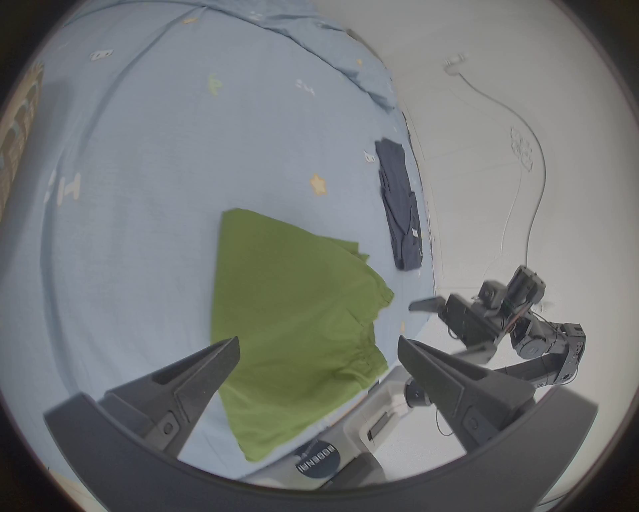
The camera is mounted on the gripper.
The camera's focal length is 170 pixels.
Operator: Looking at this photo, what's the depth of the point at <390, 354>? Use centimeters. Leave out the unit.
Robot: 39.9
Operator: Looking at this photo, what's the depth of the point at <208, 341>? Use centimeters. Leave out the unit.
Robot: 14.8
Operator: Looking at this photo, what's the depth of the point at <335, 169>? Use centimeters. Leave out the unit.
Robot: 31.1
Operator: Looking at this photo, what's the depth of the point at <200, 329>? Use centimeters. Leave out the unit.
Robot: 14.4
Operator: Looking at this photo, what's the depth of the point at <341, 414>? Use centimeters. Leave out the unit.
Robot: 27.2
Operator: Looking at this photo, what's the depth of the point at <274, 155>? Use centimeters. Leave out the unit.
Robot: 22.1
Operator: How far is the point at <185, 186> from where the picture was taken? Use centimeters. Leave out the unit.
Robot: 14.4
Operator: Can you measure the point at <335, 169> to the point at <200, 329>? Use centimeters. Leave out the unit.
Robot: 33.0
